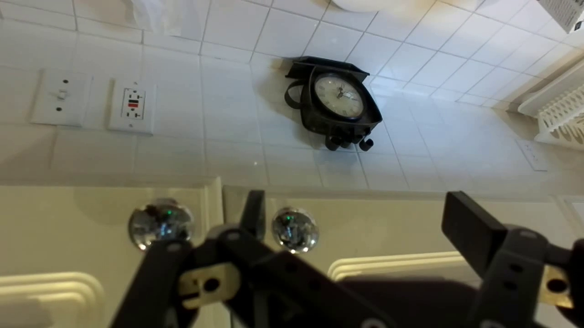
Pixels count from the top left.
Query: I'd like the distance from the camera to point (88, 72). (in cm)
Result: It's 56.8 cm away.
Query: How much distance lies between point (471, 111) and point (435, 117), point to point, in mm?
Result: Roughly 182 mm in a straight line.
